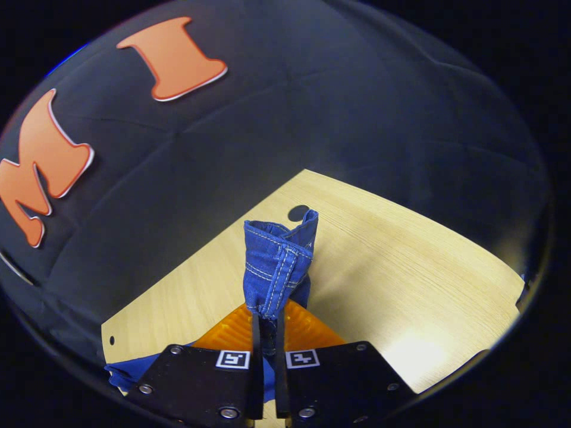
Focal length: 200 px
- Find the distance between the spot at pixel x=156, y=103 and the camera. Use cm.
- 26 cm
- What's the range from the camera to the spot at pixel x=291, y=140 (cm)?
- 48 cm
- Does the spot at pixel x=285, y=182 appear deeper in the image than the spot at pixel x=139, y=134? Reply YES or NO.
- YES
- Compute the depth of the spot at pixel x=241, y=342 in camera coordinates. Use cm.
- 7 cm
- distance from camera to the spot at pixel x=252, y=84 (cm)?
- 35 cm
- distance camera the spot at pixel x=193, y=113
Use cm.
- 32 cm
